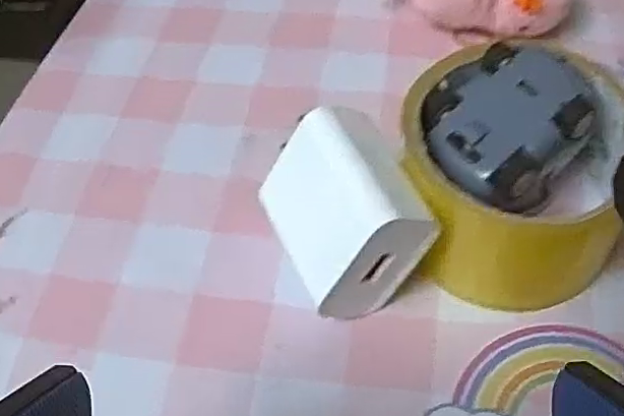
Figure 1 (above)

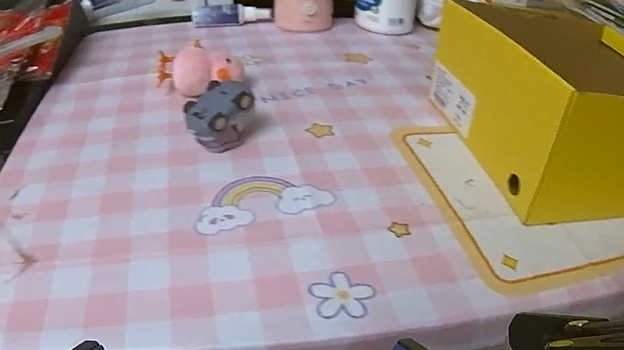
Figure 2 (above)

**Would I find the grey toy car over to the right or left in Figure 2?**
left

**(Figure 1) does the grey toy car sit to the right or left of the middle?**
right

